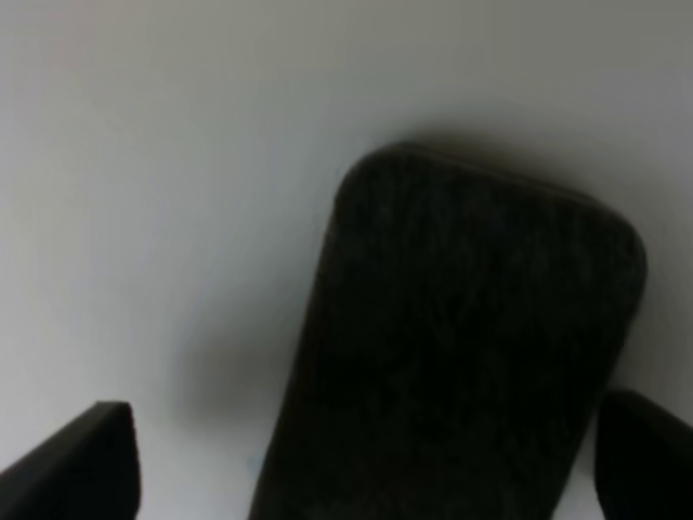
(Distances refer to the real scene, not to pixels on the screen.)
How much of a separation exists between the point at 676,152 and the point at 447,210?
4.8cm

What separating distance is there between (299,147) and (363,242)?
2.9cm

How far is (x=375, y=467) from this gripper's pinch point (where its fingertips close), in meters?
0.011

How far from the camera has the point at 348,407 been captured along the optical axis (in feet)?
0.404

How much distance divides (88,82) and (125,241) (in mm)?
33

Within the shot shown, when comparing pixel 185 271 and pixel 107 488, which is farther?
pixel 185 271

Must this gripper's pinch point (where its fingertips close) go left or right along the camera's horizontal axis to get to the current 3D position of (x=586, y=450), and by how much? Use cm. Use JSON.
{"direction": "right", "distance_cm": 4.5}

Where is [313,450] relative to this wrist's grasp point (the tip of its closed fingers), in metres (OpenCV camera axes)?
(-0.009, 0.006, 0.006)

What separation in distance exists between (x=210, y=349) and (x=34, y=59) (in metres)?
0.070

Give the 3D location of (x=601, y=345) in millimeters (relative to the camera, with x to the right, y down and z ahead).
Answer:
(44, 15, 116)

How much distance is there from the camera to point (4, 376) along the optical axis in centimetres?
15.5

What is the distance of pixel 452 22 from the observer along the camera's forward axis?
125 millimetres

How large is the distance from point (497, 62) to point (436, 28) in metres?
0.013

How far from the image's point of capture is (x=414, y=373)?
0.120 m

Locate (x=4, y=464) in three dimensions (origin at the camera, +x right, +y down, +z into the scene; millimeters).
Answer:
(-81, 48, 157)

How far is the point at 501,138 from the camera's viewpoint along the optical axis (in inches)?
5.02

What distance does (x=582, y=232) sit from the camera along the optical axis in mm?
113

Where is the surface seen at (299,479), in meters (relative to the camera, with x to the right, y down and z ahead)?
(-0.009, 0.042, 0.128)

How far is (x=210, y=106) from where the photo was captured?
133 mm

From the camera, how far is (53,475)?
93 millimetres

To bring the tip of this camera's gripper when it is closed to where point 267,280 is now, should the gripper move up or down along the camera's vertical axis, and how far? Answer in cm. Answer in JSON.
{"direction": "up", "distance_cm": 2.6}

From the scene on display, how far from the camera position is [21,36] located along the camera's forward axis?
13.7cm
